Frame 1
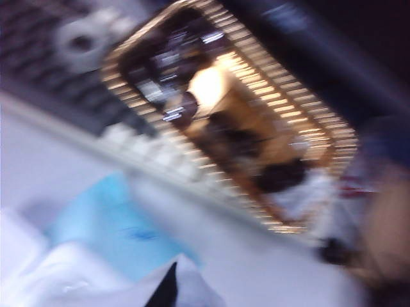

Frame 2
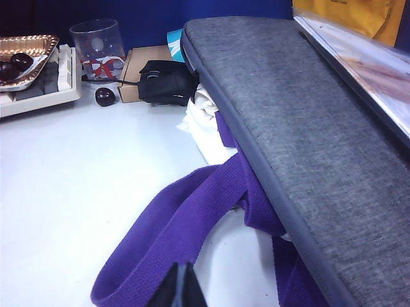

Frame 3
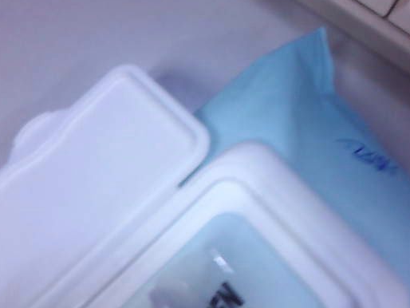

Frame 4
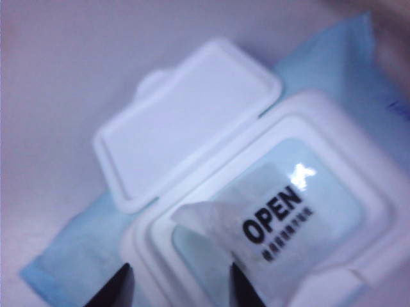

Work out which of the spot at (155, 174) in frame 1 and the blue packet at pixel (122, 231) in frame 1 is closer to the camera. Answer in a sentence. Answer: Comparing the spot at (155, 174) in frame 1 and the blue packet at pixel (122, 231) in frame 1, the smaller distance from the camera belongs to the blue packet at pixel (122, 231) in frame 1.
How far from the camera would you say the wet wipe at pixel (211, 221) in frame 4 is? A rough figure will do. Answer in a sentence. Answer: The range from the camera to the wet wipe at pixel (211, 221) in frame 4 is 133 mm.
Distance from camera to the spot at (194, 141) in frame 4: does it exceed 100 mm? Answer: yes
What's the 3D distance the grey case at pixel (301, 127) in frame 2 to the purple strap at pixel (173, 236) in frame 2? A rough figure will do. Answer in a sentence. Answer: The straight-line distance between the grey case at pixel (301, 127) in frame 2 and the purple strap at pixel (173, 236) in frame 2 is 126 mm.
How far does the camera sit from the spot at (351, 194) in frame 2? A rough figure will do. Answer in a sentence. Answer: The distance from the camera to the spot at (351, 194) in frame 2 is 183 mm.
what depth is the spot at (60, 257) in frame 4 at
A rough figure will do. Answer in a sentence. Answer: The distance between the lens and the spot at (60, 257) in frame 4 is 160 mm.
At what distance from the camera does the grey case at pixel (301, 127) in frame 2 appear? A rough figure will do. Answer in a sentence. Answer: The z-distance from the camera to the grey case at pixel (301, 127) in frame 2 is 225 mm.
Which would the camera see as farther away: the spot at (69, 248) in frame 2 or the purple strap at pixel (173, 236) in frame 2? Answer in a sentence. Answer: Of the two, the spot at (69, 248) in frame 2 and the purple strap at pixel (173, 236) in frame 2, the farther is the spot at (69, 248) in frame 2.
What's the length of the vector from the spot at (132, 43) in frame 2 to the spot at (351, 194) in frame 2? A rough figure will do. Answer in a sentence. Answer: The distance of the spot at (132, 43) in frame 2 from the spot at (351, 194) in frame 2 is about 509 mm.
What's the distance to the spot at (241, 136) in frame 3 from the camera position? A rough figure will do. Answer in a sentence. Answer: The z-distance from the camera to the spot at (241, 136) in frame 3 is 128 mm.
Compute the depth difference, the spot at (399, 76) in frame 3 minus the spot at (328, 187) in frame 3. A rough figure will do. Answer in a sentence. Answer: Behind the spot at (328, 187) in frame 3, at a greater camera distance, sits the spot at (399, 76) in frame 3, by 69 mm.
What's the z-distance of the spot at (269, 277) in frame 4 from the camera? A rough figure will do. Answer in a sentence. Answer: The spot at (269, 277) in frame 4 lies at roughly 125 mm from the camera.
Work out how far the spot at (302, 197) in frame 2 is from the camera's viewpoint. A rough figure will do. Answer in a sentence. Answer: Seen from the camera, the spot at (302, 197) in frame 2 lies at a depth of 179 mm.
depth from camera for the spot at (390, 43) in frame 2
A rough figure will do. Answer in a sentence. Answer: The camera is separated from the spot at (390, 43) in frame 2 by 442 mm.
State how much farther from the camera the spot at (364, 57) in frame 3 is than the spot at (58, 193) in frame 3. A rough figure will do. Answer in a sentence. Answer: The depth gap between the spot at (58, 193) in frame 3 and the farther spot at (364, 57) in frame 3 is 61 mm.
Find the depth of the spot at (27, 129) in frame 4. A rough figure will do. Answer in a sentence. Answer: The spot at (27, 129) in frame 4 appears at a camera distance of 198 mm.
